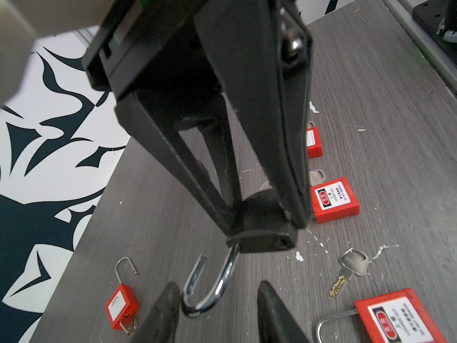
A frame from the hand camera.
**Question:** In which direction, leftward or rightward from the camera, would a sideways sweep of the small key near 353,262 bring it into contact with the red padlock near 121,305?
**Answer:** leftward

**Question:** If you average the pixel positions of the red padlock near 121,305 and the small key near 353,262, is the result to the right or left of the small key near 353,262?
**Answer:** left

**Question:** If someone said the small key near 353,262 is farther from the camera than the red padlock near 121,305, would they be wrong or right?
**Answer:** wrong

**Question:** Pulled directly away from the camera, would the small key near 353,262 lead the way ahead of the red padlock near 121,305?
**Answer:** no

